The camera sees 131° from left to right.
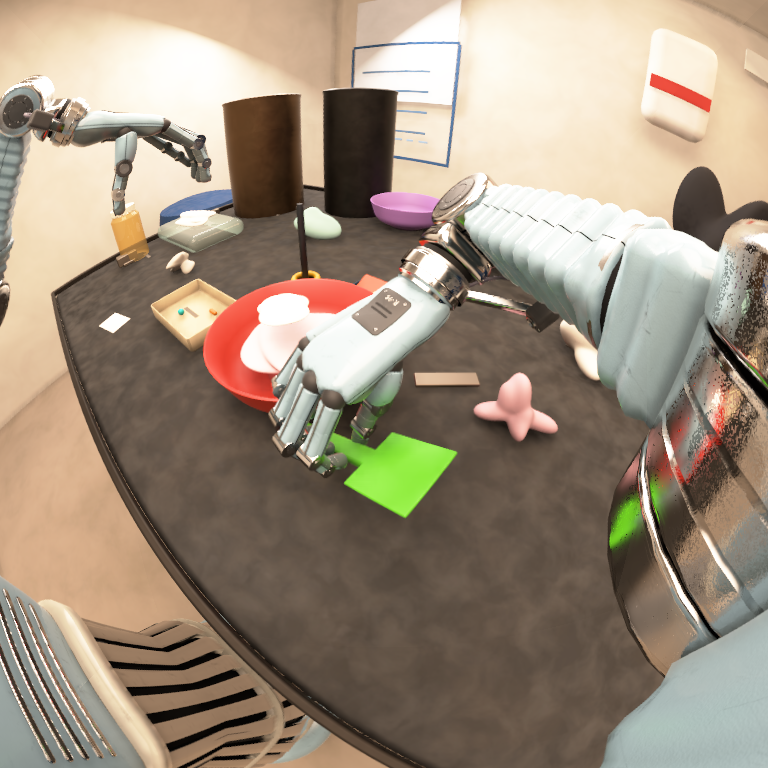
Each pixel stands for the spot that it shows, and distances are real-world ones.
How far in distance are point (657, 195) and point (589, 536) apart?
219.7 cm

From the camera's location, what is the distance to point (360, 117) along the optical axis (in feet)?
2.75

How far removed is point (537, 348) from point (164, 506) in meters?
0.70

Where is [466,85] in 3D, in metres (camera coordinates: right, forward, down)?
(0.572, 1.623, -2.068)

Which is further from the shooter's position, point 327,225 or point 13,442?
point 13,442

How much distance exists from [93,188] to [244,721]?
243.0cm

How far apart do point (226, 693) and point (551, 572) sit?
46.1 centimetres

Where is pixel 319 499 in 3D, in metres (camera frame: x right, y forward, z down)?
(-0.080, 0.396, 0.144)

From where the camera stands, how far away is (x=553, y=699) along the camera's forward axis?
21.7 centimetres

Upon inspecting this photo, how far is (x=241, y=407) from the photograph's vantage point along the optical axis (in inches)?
19.28

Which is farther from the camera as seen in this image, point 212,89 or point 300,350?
point 212,89

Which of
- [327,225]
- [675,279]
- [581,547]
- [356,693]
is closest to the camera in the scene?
[675,279]

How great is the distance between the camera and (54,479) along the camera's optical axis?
1.05 meters

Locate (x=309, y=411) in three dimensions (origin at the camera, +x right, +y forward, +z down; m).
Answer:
(-0.058, 0.258, 0.022)

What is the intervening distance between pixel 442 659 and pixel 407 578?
0.341 feet

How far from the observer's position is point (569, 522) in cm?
37.7

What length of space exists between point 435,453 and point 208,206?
1892 millimetres

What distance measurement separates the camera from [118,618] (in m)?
0.73

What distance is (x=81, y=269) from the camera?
1.40 metres

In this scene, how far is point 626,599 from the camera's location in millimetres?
51

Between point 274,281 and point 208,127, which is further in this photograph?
point 208,127

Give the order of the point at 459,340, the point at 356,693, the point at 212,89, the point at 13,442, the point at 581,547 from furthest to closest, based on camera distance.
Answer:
the point at 212,89
the point at 13,442
the point at 459,340
the point at 581,547
the point at 356,693

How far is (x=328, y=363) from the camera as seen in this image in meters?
0.25
